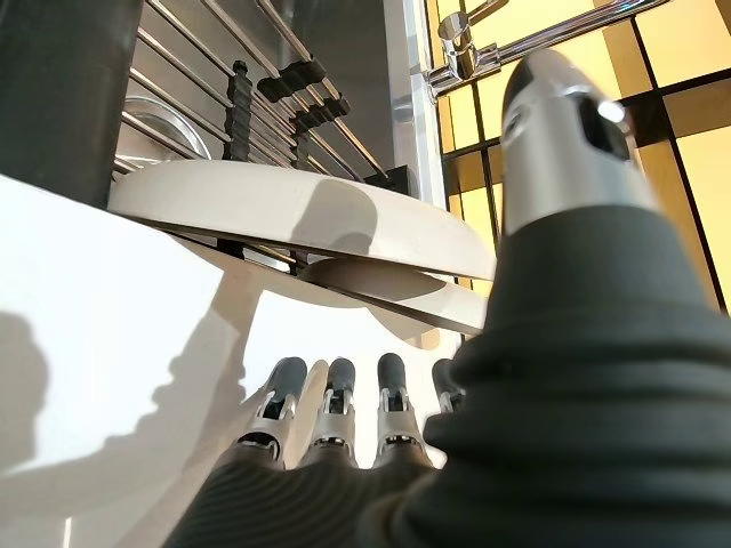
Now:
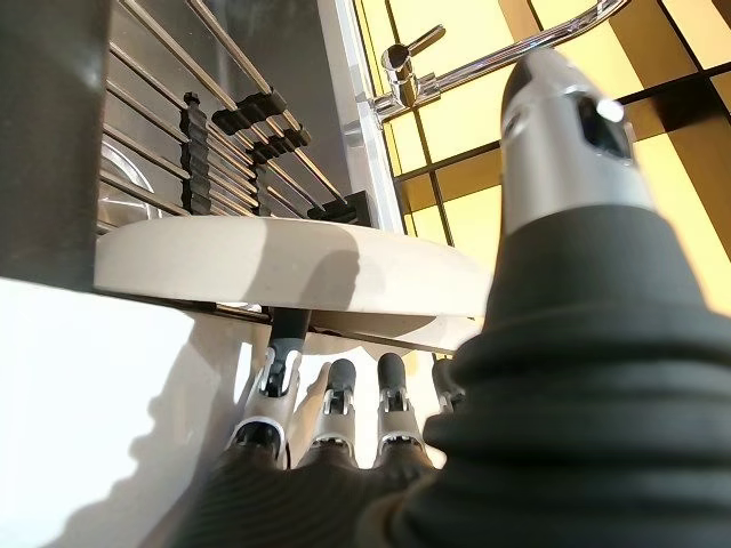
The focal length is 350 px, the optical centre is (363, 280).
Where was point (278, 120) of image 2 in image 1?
[318, 88]
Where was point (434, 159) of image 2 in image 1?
[488, 136]
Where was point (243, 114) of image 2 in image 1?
[285, 82]
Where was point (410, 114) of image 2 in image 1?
[467, 88]
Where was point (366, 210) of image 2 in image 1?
[405, 185]
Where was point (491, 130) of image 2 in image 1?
hidden
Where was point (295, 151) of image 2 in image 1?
[334, 120]
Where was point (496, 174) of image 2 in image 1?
hidden
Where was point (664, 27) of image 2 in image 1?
out of view
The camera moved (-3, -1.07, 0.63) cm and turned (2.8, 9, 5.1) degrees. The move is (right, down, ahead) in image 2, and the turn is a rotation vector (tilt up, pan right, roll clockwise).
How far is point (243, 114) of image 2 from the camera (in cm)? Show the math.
Match in image 1: (285, 82)
Lens distortion: small
Corrected for the turn = (285, 82) rotated by (-2.8, -9, -5.1) degrees = (210, 105)
Disparity in x = 210 - 243 = -33 px
Pixels from centre = 210 - 363 = -153 px
Depth = (focal length * move right - pixels from centre * move ahead) / disparity = (350 * (-3) - (-153) * 0.63) / (-33) = (-1050 - (-96.39)) / (-33) = -953.61 / (-33) = 28.9 cm
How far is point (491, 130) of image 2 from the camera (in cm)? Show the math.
Match in image 1: hidden, so can't triangulate
Depth ~ 56.4 cm
